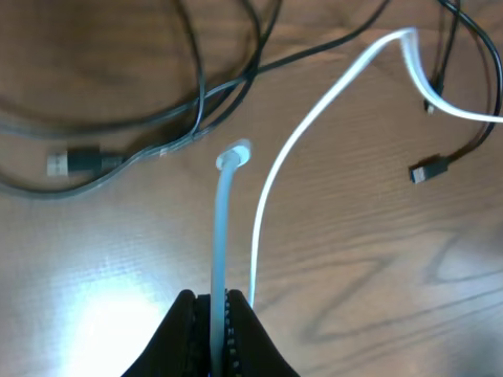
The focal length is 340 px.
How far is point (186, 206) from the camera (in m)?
0.249
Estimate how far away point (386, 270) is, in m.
0.311
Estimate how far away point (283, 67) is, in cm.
26.3
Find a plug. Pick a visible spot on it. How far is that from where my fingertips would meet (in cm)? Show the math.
Where the fingertips would meet: pixel (207, 309), depth: about 9.5 cm
Plug: pixel (79, 160), depth: about 22.2 cm
Ahead = object depth - fingertip depth = 22.2 - 9.5 = 12.7 cm
Right of the fingertips: about -8.5 cm
Down from the fingertips: about -5.2 cm
Straight-line distance = sqrt(ahead^2 + right^2 + down^2) = sqrt(12.7^2 + (-8.5)^2 + (-5.2)^2) = 16.1 cm
